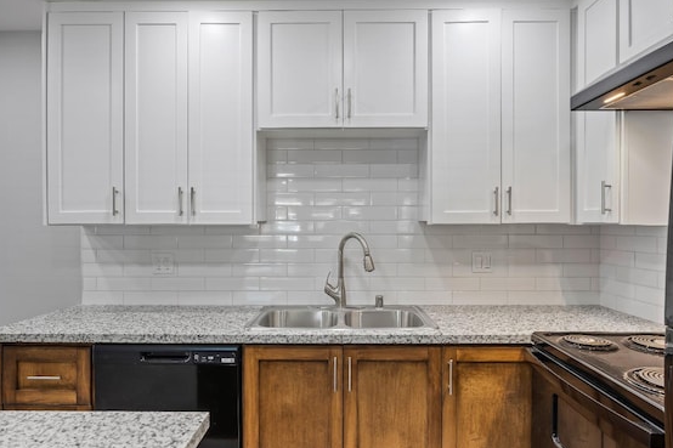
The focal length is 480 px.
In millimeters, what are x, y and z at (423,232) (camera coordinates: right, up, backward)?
(466, -46, -2598)

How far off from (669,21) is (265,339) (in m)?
1.81

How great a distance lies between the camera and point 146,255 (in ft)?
8.63

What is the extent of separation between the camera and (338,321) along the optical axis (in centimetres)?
245

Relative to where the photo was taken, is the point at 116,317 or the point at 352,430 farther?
the point at 116,317

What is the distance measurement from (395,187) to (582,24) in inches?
45.0

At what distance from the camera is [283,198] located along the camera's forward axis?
2.61m

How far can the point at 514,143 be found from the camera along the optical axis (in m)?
2.29

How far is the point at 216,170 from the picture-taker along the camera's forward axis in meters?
2.32

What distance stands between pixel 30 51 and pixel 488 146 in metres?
2.57

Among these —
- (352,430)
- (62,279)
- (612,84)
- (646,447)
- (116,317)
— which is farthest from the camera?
(62,279)

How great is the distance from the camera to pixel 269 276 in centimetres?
261

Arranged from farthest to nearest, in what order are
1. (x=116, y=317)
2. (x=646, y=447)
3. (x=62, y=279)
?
(x=62, y=279) > (x=116, y=317) > (x=646, y=447)

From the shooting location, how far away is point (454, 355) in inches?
76.6

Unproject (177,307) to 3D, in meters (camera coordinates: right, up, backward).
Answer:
(-0.84, -0.44, -2.56)

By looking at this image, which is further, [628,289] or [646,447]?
[628,289]

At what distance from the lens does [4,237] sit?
108 inches

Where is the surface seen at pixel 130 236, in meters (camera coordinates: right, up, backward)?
(-1.12, -0.07, -2.63)

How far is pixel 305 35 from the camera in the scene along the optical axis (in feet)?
7.54

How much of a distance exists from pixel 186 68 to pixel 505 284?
1962 mm

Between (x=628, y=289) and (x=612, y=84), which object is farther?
(x=628, y=289)

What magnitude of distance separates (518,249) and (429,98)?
3.12ft

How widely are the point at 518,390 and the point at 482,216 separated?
790 mm
